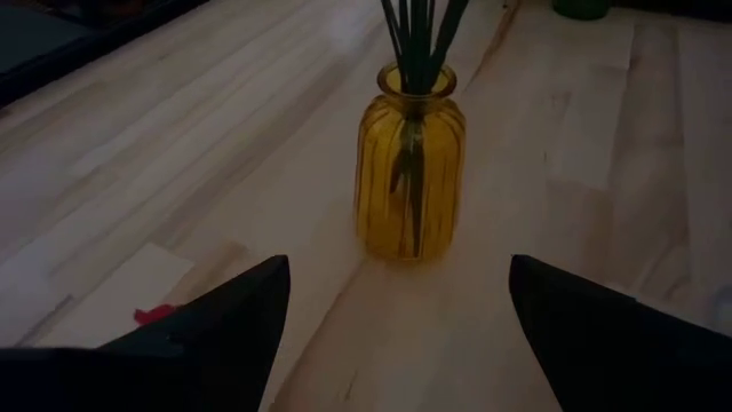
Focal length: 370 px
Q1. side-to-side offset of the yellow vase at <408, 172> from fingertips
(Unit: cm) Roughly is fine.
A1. 1 cm to the right

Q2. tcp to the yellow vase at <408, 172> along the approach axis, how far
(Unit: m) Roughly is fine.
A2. 0.09 m

